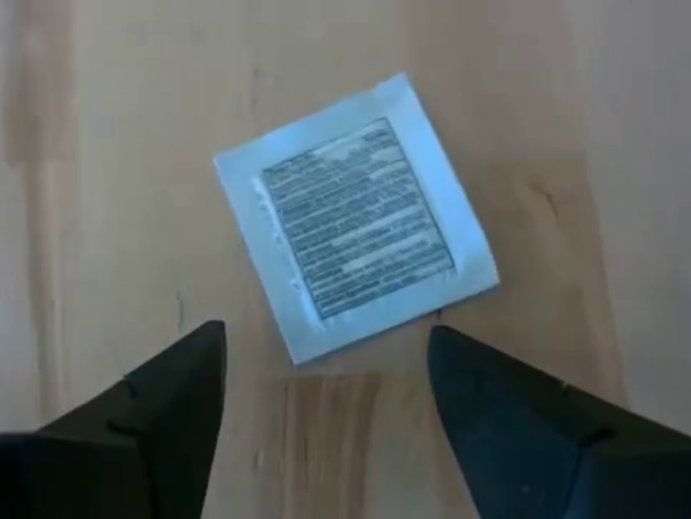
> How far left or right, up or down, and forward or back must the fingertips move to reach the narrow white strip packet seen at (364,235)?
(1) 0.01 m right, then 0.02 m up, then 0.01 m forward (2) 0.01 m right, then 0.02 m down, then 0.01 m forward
(1) 0.01 m right, then 0.02 m up, then 0.01 m forward
